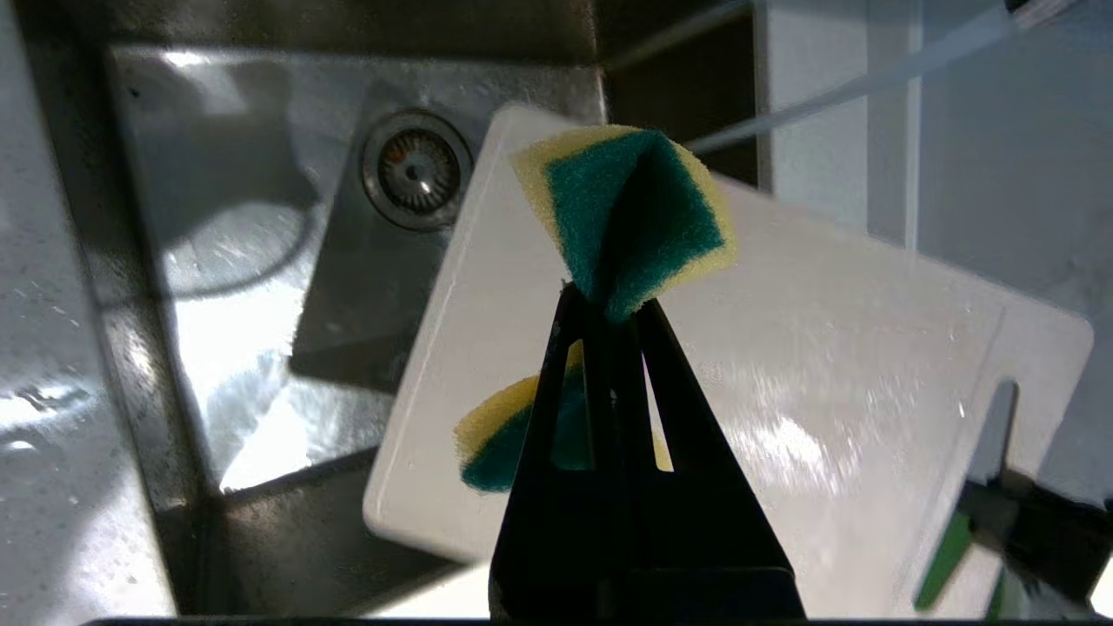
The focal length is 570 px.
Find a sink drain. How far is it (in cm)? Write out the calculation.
Location: (415, 153)
Endpoints: (397, 224), (431, 115)
Size in pixels = sqrt((431 - 397)^2 + (224 - 115)^2) = 114 px
Physical size ≈ 11.4 cm
Distance from the camera = focal length * physical size / size in pixels = 570 * 11.4 / 114 = 57.0 cm
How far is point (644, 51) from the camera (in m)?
0.59
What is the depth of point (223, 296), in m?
0.47
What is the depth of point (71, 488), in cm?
26.5
